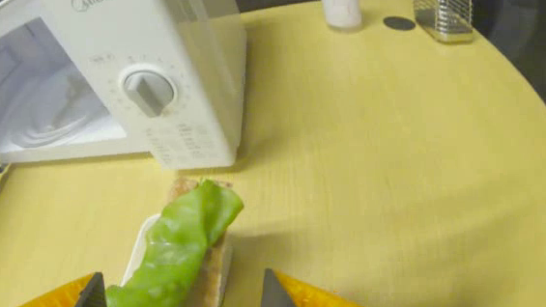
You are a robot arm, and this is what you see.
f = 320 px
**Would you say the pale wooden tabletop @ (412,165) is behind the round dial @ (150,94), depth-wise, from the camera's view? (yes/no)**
yes

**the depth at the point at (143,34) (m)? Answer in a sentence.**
Looking through the camera, the point at (143,34) is about 0.179 m away.

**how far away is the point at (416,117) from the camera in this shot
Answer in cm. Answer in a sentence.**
The point at (416,117) lies at roughly 30.9 cm from the camera.

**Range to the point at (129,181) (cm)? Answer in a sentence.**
The estimated depth of the point at (129,181) from the camera is 32.1 cm.

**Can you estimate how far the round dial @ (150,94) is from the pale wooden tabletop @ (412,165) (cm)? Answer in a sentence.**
Measured point to point, the pale wooden tabletop @ (412,165) and the round dial @ (150,94) are 24.1 cm apart.

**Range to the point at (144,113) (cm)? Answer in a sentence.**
Along the camera's viewing axis, the point at (144,113) is 23.2 cm out.

